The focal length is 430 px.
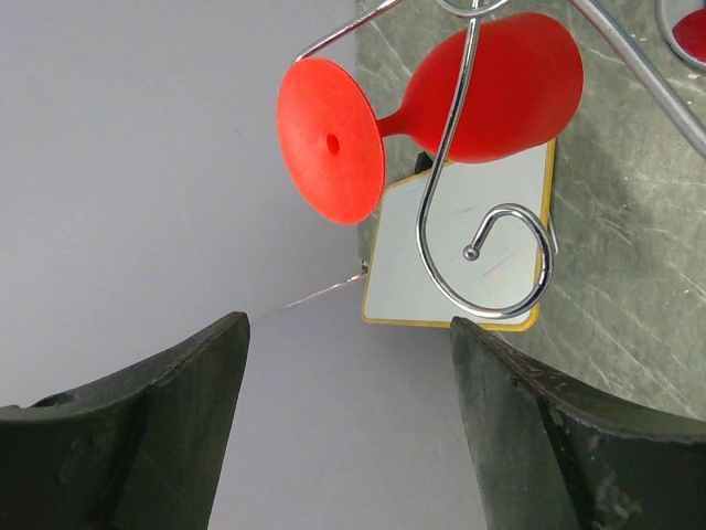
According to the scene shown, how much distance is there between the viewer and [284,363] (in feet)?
2.143

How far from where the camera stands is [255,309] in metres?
0.745

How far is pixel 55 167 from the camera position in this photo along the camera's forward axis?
19.49 inches

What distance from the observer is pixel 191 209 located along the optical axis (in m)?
0.611

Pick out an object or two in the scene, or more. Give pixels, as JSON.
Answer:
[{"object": "red plastic wine glass", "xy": [496, 99]}]

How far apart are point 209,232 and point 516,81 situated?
509 millimetres

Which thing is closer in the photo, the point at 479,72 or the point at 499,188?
the point at 479,72

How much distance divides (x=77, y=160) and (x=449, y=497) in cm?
57.2

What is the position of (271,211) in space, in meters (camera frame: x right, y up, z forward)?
(-0.128, 0.090, 0.691)

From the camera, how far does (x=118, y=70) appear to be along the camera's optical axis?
0.495 metres

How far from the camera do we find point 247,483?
19.06 inches

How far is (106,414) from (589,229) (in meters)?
0.489

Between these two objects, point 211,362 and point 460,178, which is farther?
point 460,178

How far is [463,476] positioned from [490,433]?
429 mm

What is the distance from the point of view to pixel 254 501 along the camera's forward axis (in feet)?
1.525

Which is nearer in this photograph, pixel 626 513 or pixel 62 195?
pixel 626 513

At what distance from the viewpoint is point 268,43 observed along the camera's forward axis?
0.586 meters

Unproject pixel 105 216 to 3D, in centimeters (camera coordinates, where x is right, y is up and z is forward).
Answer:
(-31.4, 6.5, 54.6)
